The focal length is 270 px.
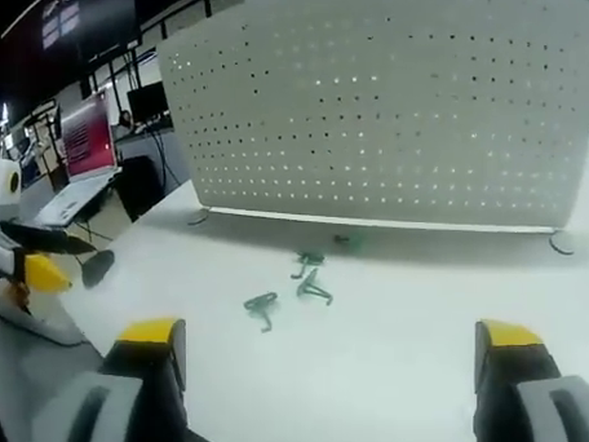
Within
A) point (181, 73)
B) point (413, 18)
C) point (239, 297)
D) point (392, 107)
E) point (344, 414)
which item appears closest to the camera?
point (344, 414)

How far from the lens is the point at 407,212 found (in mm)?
391

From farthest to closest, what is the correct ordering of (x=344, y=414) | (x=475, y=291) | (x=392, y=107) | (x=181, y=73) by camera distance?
(x=181, y=73)
(x=392, y=107)
(x=475, y=291)
(x=344, y=414)

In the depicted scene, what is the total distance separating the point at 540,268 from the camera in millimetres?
254

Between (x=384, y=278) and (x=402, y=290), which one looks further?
(x=384, y=278)

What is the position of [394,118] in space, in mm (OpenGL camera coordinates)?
(128, 132, -317)

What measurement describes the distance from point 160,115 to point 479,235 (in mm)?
3169

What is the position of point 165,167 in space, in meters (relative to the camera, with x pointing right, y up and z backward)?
(-1.295, 0.502, -2.478)

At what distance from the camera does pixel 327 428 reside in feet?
0.637

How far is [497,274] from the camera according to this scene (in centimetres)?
27.7

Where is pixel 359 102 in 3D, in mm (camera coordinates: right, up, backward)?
(83, 154, -325)

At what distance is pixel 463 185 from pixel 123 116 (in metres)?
4.039

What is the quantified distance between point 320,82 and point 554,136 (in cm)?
33.5

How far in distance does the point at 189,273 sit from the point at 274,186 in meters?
0.208

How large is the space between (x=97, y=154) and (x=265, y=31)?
0.663m

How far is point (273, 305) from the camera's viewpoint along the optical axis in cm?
33.7

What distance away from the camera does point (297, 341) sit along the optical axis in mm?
285

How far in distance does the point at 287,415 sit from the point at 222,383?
8.0 centimetres

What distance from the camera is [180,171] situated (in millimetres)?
2453

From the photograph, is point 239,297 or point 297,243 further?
point 297,243

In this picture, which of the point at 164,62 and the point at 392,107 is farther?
the point at 164,62

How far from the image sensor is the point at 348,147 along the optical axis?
37.1cm

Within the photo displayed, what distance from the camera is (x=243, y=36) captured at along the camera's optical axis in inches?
12.99
